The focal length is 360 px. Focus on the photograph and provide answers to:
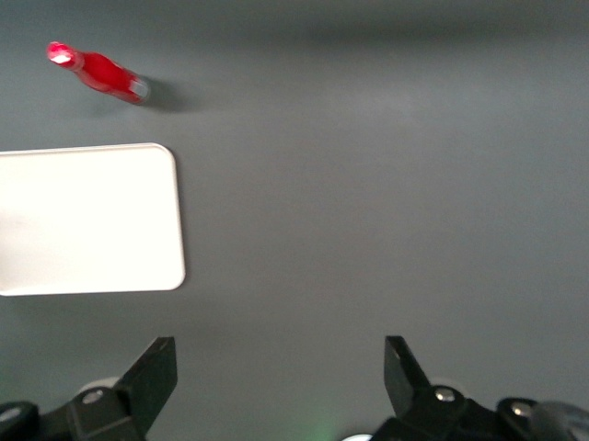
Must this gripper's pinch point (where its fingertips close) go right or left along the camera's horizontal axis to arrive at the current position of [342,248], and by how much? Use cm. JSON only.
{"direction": "right", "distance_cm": 8.9}

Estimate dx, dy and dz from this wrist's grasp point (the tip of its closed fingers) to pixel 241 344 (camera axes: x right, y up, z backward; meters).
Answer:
(-0.097, -0.179, -0.508)

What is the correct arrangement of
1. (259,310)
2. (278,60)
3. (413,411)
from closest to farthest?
(413,411), (278,60), (259,310)

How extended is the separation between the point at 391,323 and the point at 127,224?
515mm

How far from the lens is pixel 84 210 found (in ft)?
2.088

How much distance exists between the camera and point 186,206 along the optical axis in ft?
2.078

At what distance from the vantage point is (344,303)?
2.131 ft

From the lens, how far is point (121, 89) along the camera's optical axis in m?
0.539

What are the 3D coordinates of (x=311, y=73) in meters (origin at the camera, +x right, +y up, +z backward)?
(0.022, 0.253, -0.602)

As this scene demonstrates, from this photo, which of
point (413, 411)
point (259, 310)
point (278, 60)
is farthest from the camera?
point (259, 310)

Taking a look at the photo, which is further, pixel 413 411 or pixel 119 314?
pixel 119 314

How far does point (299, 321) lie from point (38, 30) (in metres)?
0.683

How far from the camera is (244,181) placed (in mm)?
626

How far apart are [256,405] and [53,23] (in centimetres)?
77.6

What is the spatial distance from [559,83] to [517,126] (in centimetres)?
9.7

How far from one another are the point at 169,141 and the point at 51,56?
0.207 metres

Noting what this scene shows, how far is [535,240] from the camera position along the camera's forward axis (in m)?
0.629

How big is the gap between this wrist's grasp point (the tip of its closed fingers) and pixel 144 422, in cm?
5.9

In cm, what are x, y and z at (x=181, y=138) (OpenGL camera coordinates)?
(-20.5, 14.5, -61.9)

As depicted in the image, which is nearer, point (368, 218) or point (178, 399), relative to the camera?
point (368, 218)

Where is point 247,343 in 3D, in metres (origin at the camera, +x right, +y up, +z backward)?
(-0.096, -0.229, -0.663)

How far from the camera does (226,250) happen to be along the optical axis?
64.2cm

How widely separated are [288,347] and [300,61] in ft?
1.686

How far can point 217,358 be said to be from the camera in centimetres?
66.7

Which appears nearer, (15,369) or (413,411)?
(413,411)

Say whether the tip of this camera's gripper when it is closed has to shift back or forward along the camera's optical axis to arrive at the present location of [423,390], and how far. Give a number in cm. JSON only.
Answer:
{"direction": "back", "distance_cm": 5.6}

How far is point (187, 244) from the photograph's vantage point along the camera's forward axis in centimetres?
64.2
